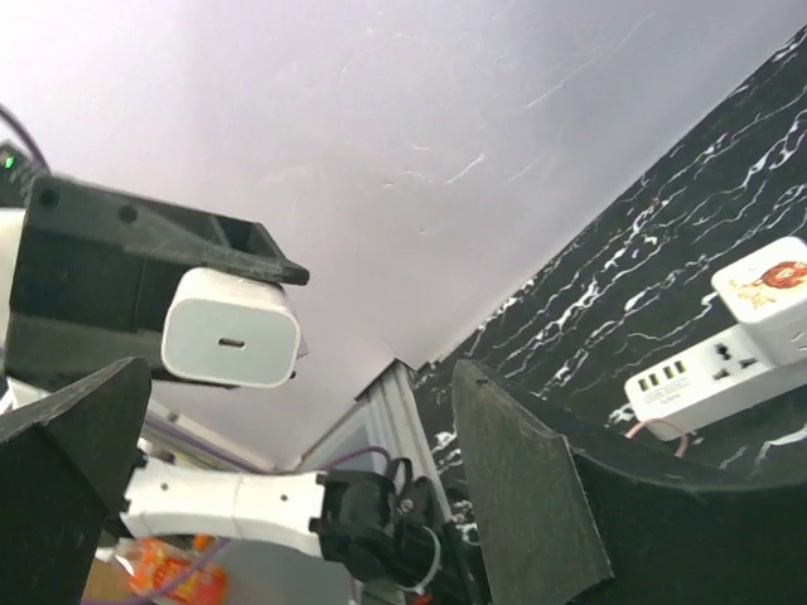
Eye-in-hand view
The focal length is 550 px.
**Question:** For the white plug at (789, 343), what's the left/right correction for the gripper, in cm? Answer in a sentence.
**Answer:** Lining my fingers up with the white plug at (789, 343) takes a sideways move of 31.7cm to the right.

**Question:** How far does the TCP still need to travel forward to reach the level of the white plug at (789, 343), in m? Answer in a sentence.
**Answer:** Along the tool axis, the white plug at (789, 343) sits beyond the tool tip by 0.125m.

